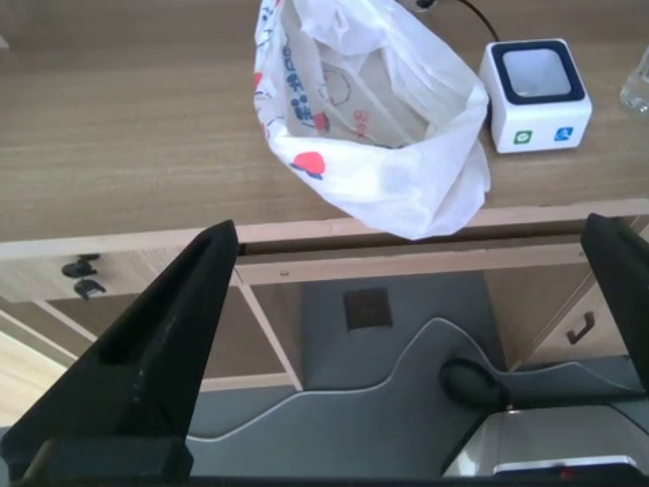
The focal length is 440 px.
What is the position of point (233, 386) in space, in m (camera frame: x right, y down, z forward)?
(-0.206, 0.330, 1.050)

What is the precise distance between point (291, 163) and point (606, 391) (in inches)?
40.03

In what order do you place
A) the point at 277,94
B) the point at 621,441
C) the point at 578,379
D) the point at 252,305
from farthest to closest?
the point at 578,379
the point at 621,441
the point at 252,305
the point at 277,94

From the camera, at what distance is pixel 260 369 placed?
98.5cm

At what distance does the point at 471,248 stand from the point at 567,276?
28.4cm

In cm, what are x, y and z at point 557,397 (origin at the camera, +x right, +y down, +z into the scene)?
(54.8, 36.1, 99.7)

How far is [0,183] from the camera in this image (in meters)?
0.512

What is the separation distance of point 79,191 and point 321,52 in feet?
1.069

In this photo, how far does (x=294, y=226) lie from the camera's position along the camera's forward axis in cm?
45.4

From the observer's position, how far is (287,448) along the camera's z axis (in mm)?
991

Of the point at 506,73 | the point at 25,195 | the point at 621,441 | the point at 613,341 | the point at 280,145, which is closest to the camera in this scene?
the point at 280,145

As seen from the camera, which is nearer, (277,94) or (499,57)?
(277,94)

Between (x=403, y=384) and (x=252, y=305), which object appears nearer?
(x=252, y=305)

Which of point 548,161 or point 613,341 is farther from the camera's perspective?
point 613,341

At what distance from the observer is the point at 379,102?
541 millimetres

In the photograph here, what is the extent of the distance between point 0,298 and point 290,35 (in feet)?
1.623

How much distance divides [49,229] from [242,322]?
613 mm

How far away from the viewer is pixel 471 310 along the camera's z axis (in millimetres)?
1124

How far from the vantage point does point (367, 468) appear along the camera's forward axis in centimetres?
95.6

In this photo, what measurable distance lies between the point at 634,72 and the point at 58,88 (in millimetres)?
695

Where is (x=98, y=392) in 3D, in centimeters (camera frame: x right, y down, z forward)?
(-3.8, 2.5, 7.8)

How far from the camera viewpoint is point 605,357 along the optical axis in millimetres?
1041

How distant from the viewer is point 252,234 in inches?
18.17
